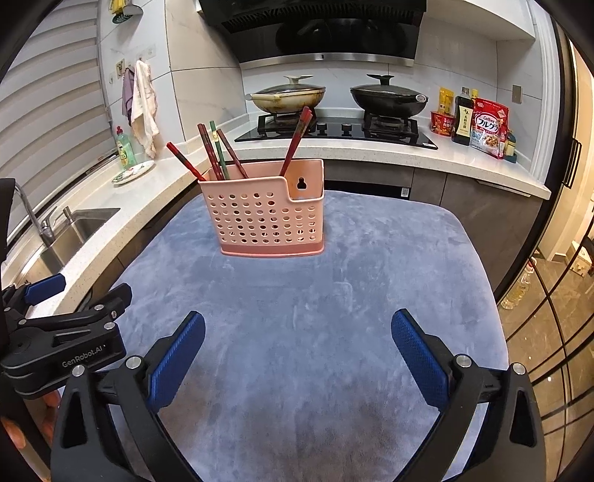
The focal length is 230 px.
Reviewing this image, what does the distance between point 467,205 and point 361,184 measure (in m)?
0.41

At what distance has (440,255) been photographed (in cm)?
36.1

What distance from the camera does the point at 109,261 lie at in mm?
384

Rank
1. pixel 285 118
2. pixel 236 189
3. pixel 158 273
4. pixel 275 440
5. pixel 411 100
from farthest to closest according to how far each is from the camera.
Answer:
pixel 285 118 > pixel 411 100 > pixel 158 273 > pixel 236 189 > pixel 275 440

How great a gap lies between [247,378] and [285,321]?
0.306 ft

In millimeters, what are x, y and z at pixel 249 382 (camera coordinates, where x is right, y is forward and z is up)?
(-56, 231, -166)

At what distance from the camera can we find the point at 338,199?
527mm

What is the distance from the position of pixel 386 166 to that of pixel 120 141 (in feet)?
3.63

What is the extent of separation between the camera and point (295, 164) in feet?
1.13

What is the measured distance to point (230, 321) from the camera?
29.9 cm

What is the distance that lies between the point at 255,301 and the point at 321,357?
0.13 m

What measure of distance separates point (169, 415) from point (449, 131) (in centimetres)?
130.6

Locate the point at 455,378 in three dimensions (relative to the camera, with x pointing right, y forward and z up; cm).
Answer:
(5.9, 5.9, -5.0)

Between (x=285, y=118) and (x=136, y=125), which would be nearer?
(x=136, y=125)

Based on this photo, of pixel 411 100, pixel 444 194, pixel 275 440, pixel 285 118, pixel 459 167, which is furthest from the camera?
pixel 285 118

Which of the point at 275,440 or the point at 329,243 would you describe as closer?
the point at 275,440

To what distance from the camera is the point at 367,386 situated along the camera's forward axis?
21.7cm

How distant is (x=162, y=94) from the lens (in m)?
0.64

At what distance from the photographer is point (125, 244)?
1.408ft

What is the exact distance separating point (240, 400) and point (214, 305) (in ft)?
0.49

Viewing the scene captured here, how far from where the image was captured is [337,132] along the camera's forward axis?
2.608 feet

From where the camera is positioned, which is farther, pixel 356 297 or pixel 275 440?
pixel 356 297

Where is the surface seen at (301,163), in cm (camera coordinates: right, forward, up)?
(0.6, 34.4, 12.0)
